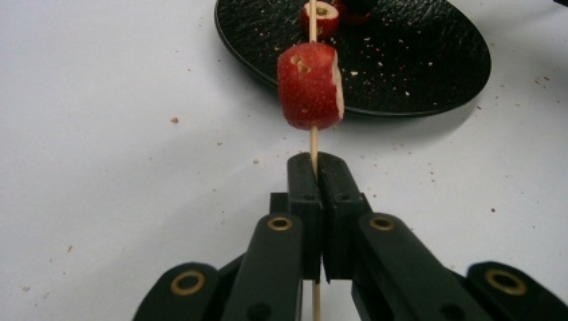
Prompt: Measure how far the black plate seen at (414, 80) and pixel (62, 154) are from each other.
Response: 22.1 cm

Prompt: Roughly how far is pixel (236, 50) from pixel (288, 202) in the actual scene?
Response: 13.4 cm

Prompt: Which has the larger distance to the camera, pixel (94, 149) or the black plate seen at (414, 80)?
Response: the black plate seen at (414, 80)

Prompt: Under 43 cm from the camera, pixel (236, 50)? Answer yes or no.
Response: yes

